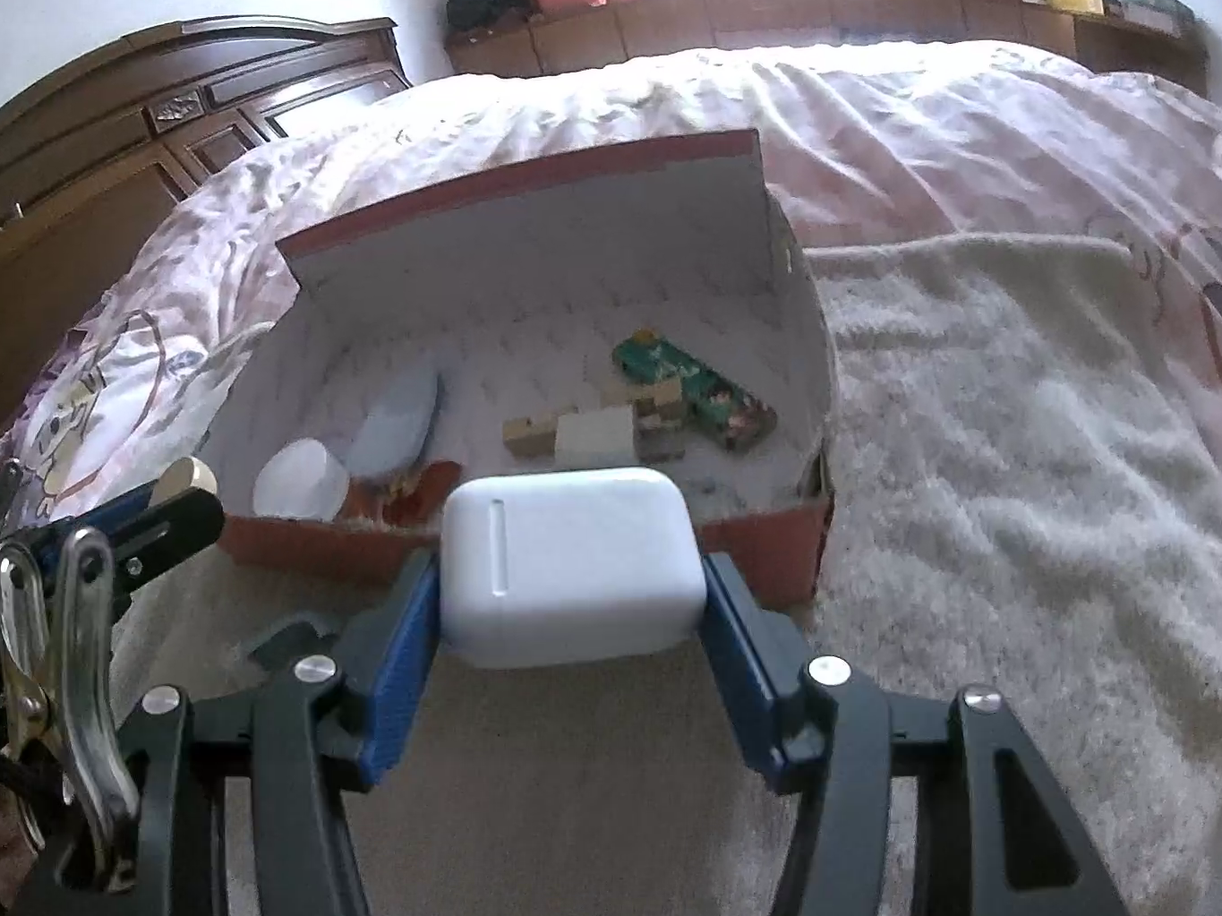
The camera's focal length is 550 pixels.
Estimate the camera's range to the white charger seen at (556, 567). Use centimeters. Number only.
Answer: 10.2
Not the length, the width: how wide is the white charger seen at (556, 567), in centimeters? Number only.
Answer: 5.2
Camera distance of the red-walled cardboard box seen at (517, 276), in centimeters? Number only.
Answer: 28.0
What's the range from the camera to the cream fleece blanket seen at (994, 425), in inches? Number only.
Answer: 6.7
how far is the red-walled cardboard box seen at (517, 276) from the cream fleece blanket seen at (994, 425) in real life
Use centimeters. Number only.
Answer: 23.8
